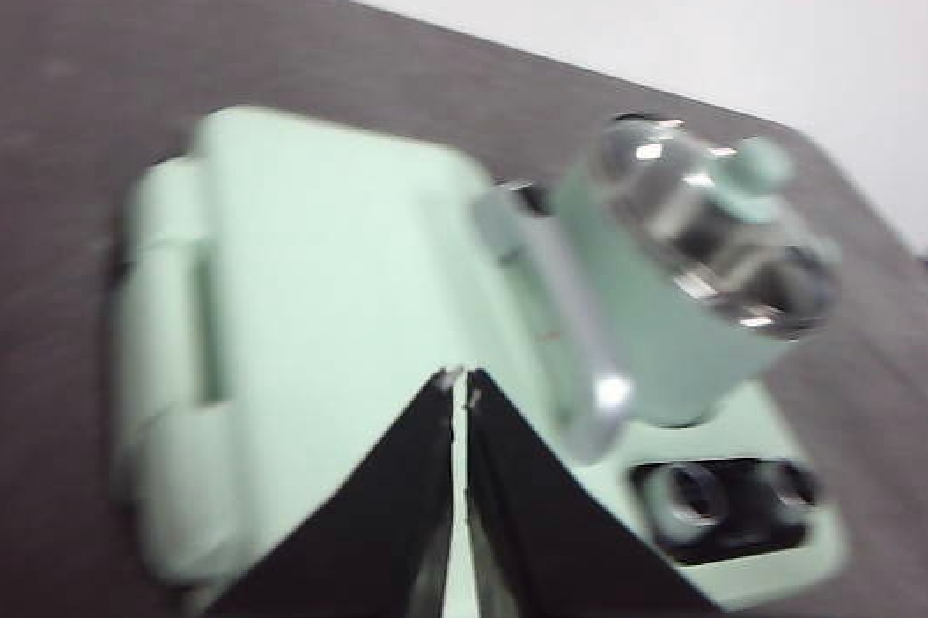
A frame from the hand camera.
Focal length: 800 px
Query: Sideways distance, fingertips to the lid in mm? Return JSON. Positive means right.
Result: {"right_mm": 125}
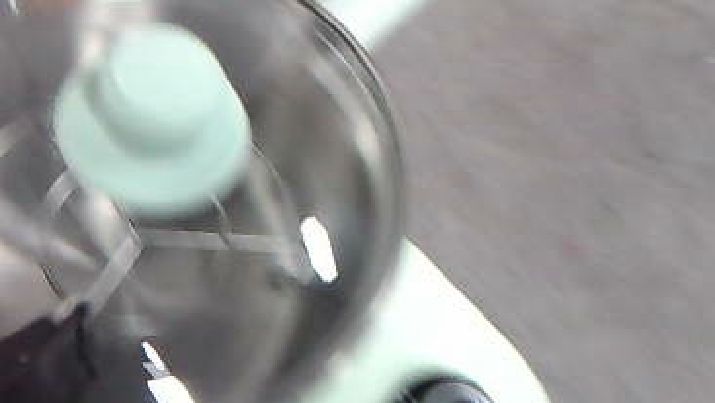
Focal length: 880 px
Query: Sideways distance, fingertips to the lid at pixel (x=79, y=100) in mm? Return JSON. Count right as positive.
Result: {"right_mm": -89}
